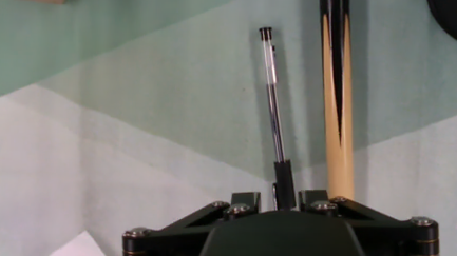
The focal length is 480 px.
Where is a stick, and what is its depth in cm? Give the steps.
Location: (332, 48)
Edge pixels: (322, 40), (349, 40)
Size in pixels = 349 - 322 = 27 px
Actual size ≈ 1.6 cm
Distance = focal length * actual size / size in pixels = 480 * 1.6 / 27 = 28.4 cm
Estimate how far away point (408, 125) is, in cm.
30.2
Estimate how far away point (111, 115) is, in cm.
29.8
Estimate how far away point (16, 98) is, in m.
0.30
